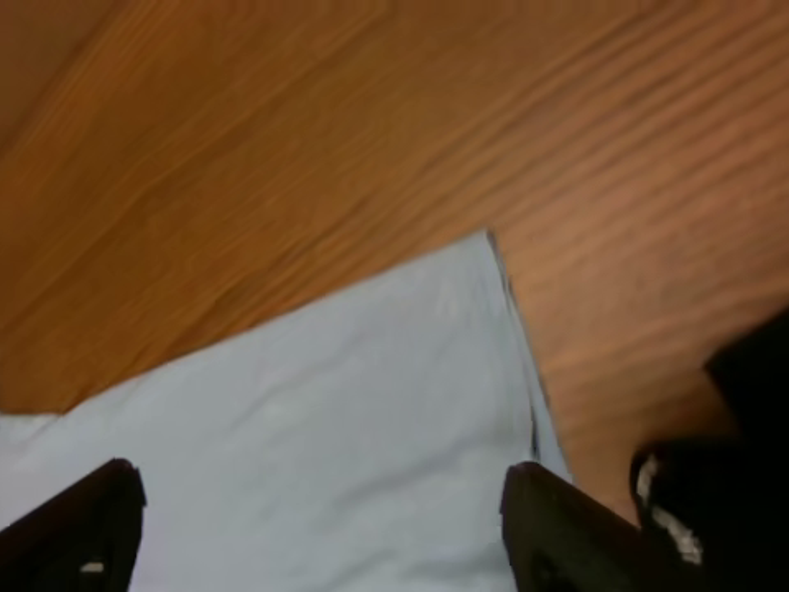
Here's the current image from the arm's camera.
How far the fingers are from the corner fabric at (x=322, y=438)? Approximately 21.0 cm.
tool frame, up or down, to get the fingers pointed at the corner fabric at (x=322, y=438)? Down.
